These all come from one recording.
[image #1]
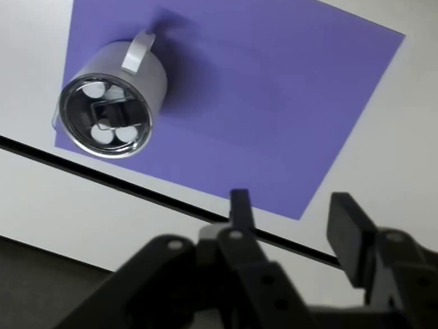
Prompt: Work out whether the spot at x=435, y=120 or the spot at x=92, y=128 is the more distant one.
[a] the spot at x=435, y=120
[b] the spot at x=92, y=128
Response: [a] the spot at x=435, y=120

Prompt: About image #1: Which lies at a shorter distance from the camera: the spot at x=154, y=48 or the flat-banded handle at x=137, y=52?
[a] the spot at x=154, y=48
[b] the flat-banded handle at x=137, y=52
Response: [b] the flat-banded handle at x=137, y=52

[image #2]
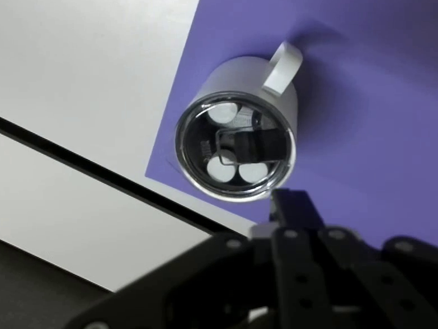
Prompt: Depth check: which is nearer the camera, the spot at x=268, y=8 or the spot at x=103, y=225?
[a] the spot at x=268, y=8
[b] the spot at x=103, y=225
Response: [a] the spot at x=268, y=8

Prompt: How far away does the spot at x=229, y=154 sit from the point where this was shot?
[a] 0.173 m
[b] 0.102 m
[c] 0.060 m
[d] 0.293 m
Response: [d] 0.293 m

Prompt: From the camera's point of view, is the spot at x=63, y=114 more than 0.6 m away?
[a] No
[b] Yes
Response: [a] No

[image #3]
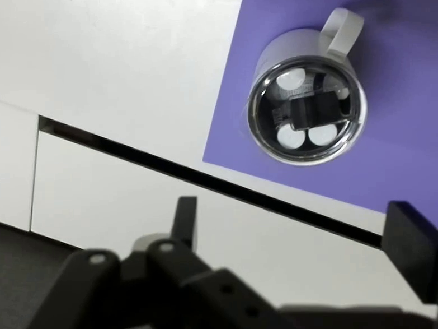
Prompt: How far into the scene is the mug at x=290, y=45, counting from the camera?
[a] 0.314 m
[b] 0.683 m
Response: [a] 0.314 m

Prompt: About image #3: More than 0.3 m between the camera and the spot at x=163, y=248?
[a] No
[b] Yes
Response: [a] No

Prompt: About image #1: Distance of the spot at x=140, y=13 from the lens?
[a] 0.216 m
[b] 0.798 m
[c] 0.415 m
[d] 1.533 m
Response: [c] 0.415 m

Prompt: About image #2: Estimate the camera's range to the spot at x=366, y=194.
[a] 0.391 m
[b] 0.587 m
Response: [a] 0.391 m

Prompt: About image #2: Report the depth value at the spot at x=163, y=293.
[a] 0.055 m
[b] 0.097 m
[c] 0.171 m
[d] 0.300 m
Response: [b] 0.097 m

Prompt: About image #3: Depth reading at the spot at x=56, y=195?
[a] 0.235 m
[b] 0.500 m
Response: [b] 0.500 m

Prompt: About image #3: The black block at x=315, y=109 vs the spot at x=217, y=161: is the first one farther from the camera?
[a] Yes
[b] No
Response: [b] No

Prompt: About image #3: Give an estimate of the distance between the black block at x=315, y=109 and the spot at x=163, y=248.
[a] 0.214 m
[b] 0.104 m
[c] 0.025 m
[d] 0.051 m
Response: [a] 0.214 m

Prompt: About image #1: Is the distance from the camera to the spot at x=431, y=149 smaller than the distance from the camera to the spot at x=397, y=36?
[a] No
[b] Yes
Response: [a] No

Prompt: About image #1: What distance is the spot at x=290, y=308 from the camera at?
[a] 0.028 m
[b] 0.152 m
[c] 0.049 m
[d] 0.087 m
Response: [d] 0.087 m

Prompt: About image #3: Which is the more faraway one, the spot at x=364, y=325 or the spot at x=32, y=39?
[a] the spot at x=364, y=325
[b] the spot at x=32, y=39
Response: [b] the spot at x=32, y=39

